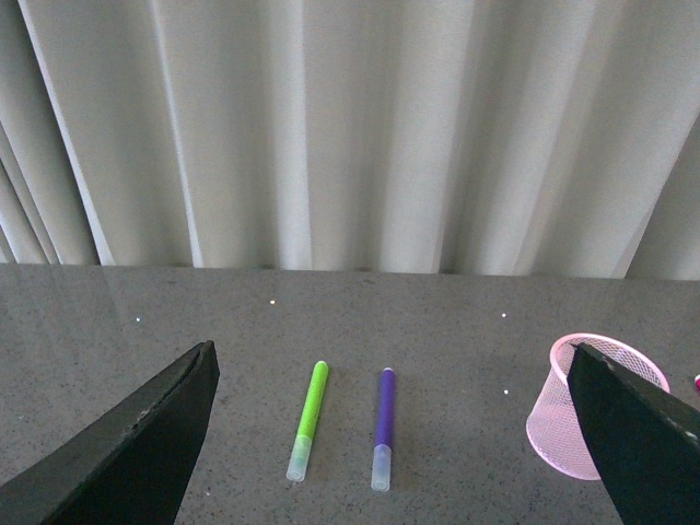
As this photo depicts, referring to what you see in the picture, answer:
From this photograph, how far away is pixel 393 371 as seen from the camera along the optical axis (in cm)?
46.5

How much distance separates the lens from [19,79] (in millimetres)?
500

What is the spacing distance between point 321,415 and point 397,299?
221 mm

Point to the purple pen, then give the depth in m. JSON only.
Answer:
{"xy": [383, 428], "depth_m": 0.405}

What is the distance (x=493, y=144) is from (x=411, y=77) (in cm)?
15.5

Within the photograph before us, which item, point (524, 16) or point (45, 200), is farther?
point (45, 200)

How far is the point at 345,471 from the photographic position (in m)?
0.376

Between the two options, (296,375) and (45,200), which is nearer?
(296,375)

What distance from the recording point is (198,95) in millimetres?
515

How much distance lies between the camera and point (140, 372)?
465 millimetres

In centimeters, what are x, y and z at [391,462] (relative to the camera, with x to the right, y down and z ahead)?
(3.7, 17.1, 38.6)

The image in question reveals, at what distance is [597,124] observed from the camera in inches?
22.76

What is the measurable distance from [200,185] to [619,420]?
0.566 m

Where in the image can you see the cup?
(569, 410)

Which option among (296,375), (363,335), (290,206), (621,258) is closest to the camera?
(296,375)

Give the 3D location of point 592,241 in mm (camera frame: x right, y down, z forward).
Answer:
(371, -42, 664)

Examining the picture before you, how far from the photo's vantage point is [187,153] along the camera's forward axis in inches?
21.40

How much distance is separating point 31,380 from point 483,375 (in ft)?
1.589

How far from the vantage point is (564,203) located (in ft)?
2.113
